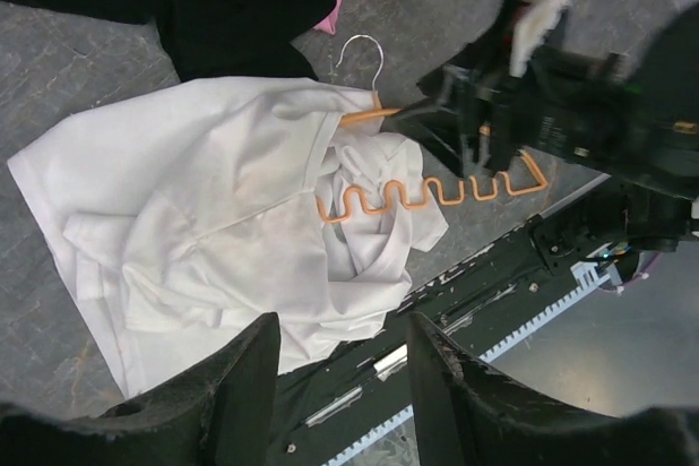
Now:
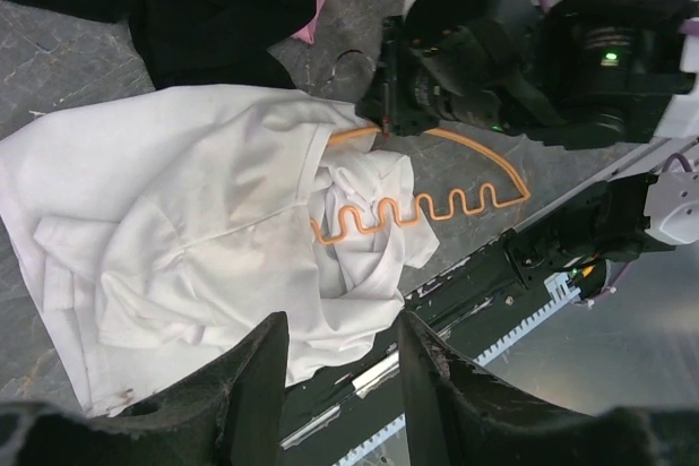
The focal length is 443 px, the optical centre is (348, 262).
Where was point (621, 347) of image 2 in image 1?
[652, 334]
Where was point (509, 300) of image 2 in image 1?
[533, 286]
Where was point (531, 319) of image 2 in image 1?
[555, 305]
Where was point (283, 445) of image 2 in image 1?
[307, 422]
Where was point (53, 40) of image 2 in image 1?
[89, 44]
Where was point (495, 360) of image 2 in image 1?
[517, 346]
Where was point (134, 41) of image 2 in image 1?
[161, 41]
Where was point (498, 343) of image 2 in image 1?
[520, 329]
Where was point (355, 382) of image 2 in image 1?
[377, 366]
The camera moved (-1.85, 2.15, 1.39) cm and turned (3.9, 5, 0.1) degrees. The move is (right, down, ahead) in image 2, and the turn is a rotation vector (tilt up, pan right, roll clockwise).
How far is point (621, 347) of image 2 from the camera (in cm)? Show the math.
In image 1: (652, 334)
Lens distortion: small
Without the rotation = (652, 334) rotated by (-3.9, -5, -0.1) degrees = (602, 360)
Disparity in x = 602 - 621 = -19 px
Pixels from centre = 602 - 348 = 254 px
Depth = (focal length · move right - pixels from centre · move ahead) / disparity = (443 · (-1.85) - 254 · 1.39) / (-19) = (-819.55 - 353.06) / (-19) = -1172.61 / (-19) = 61.7 cm
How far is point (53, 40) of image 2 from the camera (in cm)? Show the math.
In image 1: (89, 44)
Lens distortion: small
Without the rotation = (89, 44) rotated by (-3.9, -5, -0.1) degrees = (43, 70)
Disparity in y = 70 - 40 = 30 px
Pixels from centre = 70 - 262 = -192 px
Depth = (focal length · move down - pixels from centre · move ahead) / disparity = (443 · 2.15 - (-192) · 1.39) / 30 = (952.45 - (-266.88)) / 30 = 1219.33 / 30 = 40.6 cm
